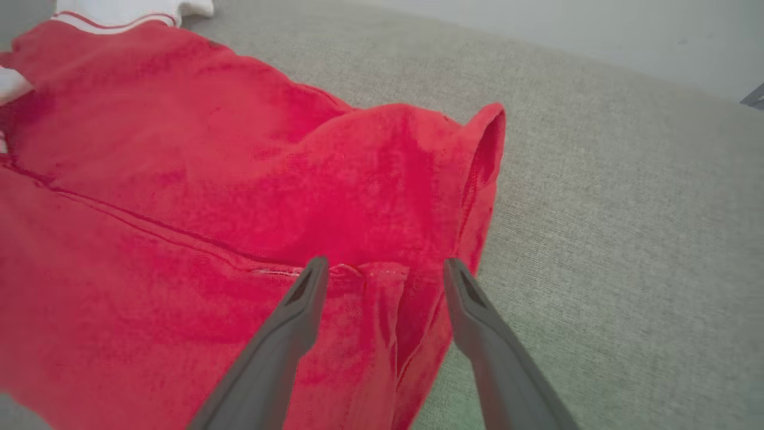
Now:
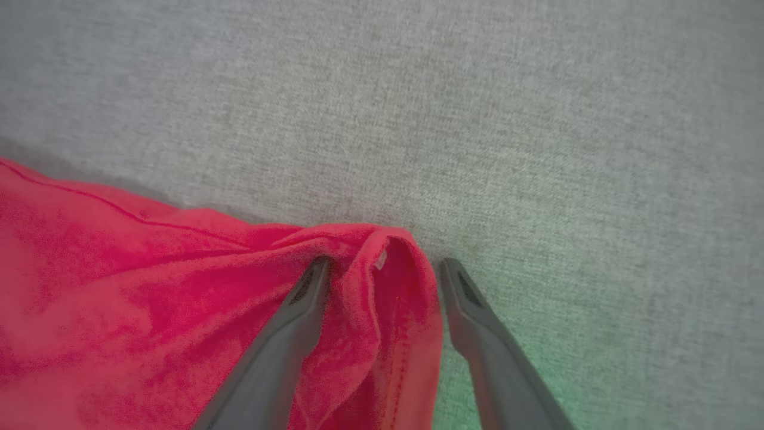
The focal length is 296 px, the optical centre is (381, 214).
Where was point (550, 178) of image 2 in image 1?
[582, 257]
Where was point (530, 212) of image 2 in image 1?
[567, 278]
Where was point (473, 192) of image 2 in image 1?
[527, 256]
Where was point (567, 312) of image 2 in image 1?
[591, 355]
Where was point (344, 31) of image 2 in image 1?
hidden
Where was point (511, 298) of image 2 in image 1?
[550, 336]
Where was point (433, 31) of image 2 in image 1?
[507, 149]
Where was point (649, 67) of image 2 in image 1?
[654, 197]
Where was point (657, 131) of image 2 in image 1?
[659, 241]
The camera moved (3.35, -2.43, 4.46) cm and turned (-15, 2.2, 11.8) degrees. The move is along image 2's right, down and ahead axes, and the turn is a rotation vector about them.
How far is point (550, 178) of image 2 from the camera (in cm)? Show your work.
In image 1: (582, 257)
Lens distortion: small
With the camera's turn undone = (582, 257) rotated by (15, -2.2, -11.8) degrees = (565, 139)
Parallax in y = 139 − 178 = -39 px
Pixels from centre = 139 − 214 = -75 px
Depth = (focal length × move down − pixels from centre × move ahead) / parallax = (296 × (-2.43) − (-75) × 4.46) / (-39) = (-719.28 − (-334.5)) / (-39) = -384.78 / (-39) = 9.9 cm
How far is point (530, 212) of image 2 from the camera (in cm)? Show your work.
In image 1: (567, 278)
Lens distortion: small
With the camera's turn undone = (567, 278) rotated by (15, -2.2, -11.8) degrees = (552, 163)
Parallax in y = 163 − 212 = -49 px
Pixels from centre = 163 − 214 = -51 px
Depth = (focal length × move down − pixels from centre × move ahead) / parallax = (296 × (-2.43) − (-51) × 4.46) / (-49) = (-719.28 − (-227.46)) / (-49) = -491.82 / (-49) = 10.0 cm
